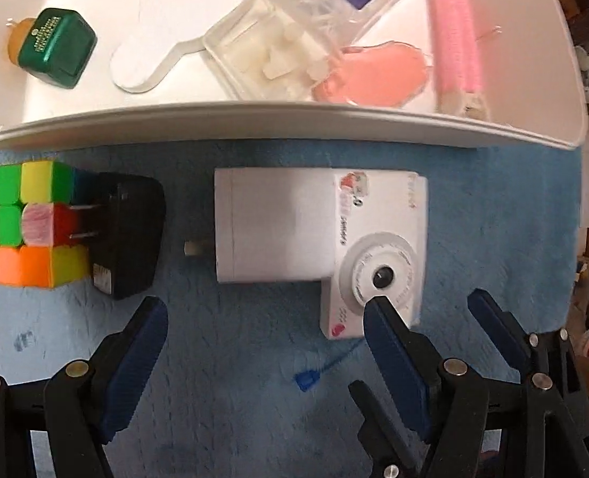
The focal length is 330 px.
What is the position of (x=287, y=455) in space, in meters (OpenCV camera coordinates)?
(-0.001, 0.155, 0.197)

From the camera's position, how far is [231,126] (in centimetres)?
11.9

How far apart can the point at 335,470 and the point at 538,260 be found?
0.756ft

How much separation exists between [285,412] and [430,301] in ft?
0.38

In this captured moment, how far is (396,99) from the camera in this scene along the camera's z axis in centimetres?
15.9

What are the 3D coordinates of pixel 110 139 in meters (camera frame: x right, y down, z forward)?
(-0.083, -0.045, 0.127)

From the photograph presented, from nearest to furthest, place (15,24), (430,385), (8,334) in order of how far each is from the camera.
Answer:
(430,385)
(15,24)
(8,334)

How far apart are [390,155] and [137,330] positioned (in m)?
0.16

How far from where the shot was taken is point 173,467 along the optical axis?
7.23 inches

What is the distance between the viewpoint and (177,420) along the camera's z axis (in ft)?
0.59

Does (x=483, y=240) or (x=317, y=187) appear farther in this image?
(x=483, y=240)

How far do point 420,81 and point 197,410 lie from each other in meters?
0.24

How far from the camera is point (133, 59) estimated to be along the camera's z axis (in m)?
0.13

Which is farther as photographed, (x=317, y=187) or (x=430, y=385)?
(x=317, y=187)

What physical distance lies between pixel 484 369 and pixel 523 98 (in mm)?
201

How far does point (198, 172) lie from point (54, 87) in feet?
0.35

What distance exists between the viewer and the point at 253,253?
14.5 cm

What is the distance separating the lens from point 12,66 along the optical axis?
0.372ft

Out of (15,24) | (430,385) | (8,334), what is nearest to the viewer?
(430,385)

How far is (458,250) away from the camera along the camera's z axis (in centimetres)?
19.8

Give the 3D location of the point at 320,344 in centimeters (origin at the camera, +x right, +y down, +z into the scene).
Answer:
(1.6, 6.3, 18.8)

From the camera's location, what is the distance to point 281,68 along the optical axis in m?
0.16

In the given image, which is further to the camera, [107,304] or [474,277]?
[474,277]
